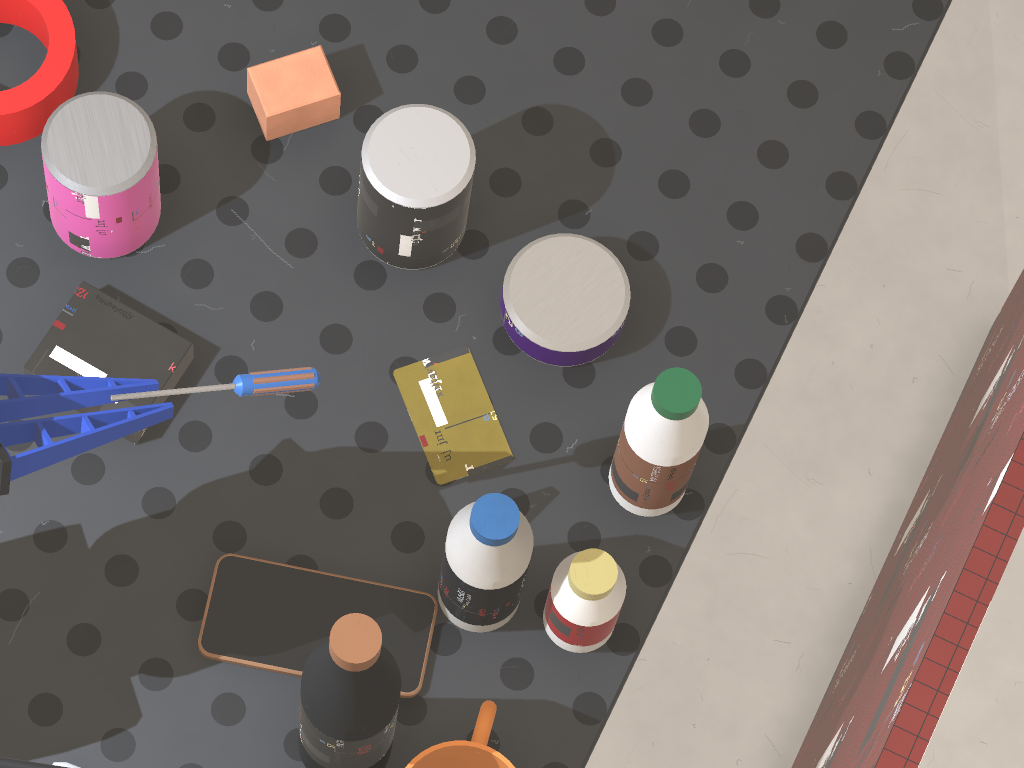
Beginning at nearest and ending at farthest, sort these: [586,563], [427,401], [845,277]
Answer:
1. [586,563]
2. [427,401]
3. [845,277]

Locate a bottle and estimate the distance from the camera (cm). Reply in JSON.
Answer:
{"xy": [485, 563], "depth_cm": 204.0}

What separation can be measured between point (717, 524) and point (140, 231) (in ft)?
2.742

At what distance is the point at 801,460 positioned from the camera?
9.565 feet

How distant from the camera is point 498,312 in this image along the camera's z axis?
87.89 inches

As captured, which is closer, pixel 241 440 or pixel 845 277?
pixel 241 440

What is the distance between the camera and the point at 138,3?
2.295 m

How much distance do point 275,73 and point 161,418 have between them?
407 millimetres

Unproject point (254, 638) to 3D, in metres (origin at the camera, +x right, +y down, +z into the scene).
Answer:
(-0.165, 0.163, 2.130)

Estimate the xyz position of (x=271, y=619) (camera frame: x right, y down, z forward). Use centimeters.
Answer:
(-15.4, 15.1, 213.6)

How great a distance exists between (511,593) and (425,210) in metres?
0.255

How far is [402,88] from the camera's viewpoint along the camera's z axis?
228.7 centimetres

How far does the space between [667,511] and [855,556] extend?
728 millimetres

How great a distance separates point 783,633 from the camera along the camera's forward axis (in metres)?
2.857

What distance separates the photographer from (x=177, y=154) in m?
2.256

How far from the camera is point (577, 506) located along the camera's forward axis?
2187mm

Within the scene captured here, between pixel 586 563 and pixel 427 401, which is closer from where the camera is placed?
pixel 586 563

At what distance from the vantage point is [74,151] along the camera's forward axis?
2131 mm
